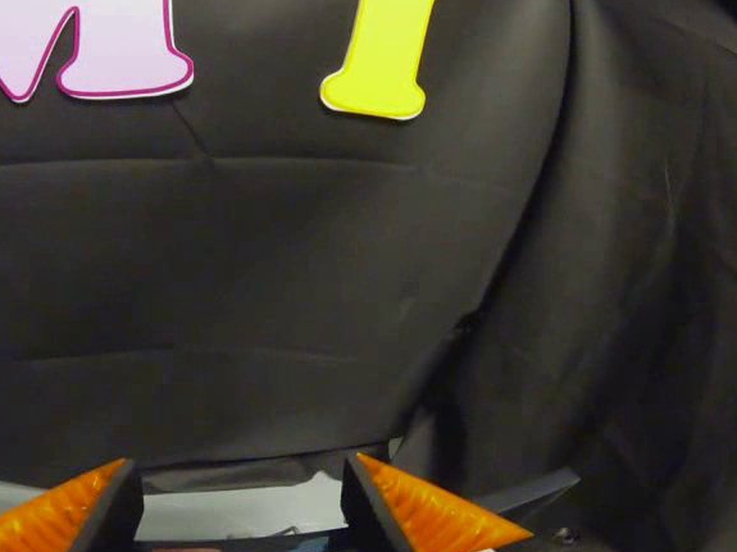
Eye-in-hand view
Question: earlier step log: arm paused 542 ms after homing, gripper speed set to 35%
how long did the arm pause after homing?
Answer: It paused for 542 ms after homing.

Question: Is the point at 445,235 more in the foreground than the black cloth wall seen at 185,255?
Answer: No.

Question: Depth comparison between the point at 171,413 and the point at 438,548: which is farther?
Answer: The point at 171,413.

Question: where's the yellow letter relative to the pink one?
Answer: The yellow letter is to the right of the pink one, on the dark backdrop.

Question: How do the point at 148,415 and the point at 510,447 compare, which is closer to the camera?
Answer: The point at 148,415.

Question: What depth does the camera see the point at 436,434 at? Roughly is fine.
Answer: Around 87cm.

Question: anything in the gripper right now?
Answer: No, nothing between the fingers.

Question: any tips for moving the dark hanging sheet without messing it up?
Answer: Pinch it gently near a loose edge and move slowly so it doesn't pull down or snag.

